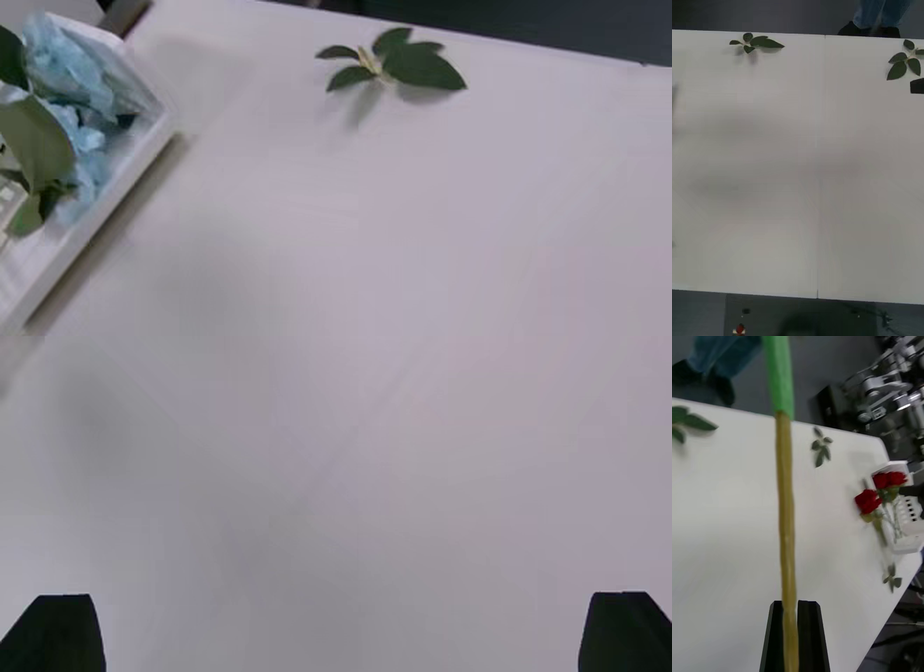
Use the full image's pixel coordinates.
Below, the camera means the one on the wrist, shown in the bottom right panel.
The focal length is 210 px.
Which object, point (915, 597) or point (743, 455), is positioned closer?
point (743, 455)

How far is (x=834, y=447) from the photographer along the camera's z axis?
772 mm

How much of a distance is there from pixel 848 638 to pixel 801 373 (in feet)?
8.304

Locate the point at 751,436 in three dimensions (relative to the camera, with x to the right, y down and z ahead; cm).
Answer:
(-11.1, -16.8, 50.5)

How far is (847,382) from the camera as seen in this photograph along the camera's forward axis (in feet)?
9.868

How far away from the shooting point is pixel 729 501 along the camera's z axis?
41.9 cm

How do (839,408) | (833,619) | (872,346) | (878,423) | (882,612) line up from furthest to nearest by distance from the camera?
(872,346) > (878,423) > (839,408) > (882,612) > (833,619)

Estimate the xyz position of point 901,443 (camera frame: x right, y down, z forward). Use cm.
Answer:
(187.7, -108.0, 366.0)

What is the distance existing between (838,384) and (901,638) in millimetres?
3002

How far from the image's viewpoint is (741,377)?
1.665 metres

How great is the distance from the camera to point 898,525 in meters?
0.982

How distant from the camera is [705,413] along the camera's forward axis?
1.421 feet

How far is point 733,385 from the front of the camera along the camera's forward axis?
159.2 centimetres

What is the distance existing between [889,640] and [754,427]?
1750mm

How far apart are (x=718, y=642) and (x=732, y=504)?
9.61 inches

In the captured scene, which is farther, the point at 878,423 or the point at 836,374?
the point at 878,423

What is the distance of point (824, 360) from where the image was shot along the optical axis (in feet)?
9.092
